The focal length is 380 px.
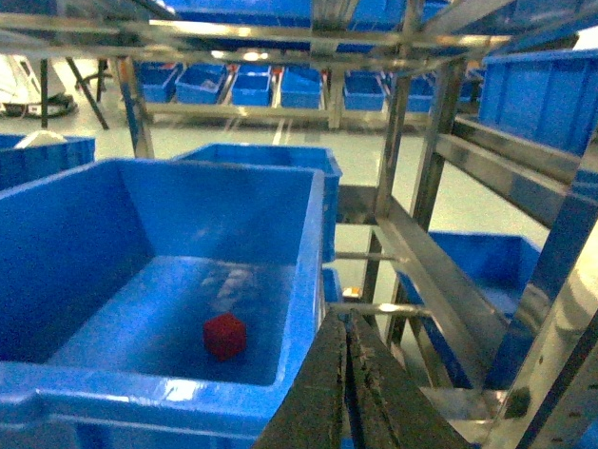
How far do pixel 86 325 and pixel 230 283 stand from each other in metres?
0.200

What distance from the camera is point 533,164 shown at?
60.4cm

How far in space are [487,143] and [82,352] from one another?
2.581ft

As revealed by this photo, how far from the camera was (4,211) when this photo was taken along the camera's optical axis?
415 millimetres

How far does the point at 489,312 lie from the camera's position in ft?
1.613

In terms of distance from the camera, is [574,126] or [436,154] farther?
[436,154]

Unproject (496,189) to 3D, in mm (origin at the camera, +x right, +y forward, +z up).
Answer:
(335, 636, 59)

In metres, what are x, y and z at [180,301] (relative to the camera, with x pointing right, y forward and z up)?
(-0.169, 0.543, -0.110)

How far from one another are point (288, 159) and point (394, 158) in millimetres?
282

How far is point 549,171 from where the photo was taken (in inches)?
22.28

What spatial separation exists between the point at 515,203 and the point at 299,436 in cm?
61.8

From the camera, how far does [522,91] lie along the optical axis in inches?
32.62

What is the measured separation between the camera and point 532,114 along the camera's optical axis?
2.577 ft

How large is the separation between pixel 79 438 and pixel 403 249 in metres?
0.759

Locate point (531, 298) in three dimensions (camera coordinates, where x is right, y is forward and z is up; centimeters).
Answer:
(21.1, 33.7, -6.7)

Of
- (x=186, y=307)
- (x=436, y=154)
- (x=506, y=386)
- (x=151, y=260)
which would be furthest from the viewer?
(x=436, y=154)

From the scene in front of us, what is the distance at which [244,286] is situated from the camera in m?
0.585

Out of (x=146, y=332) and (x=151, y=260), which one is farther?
(x=151, y=260)

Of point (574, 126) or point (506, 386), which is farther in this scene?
point (574, 126)

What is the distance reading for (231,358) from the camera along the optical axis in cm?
43.8

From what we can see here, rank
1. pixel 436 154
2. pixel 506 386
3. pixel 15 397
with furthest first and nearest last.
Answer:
pixel 436 154 → pixel 506 386 → pixel 15 397

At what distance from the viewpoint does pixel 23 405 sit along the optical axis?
0.160m
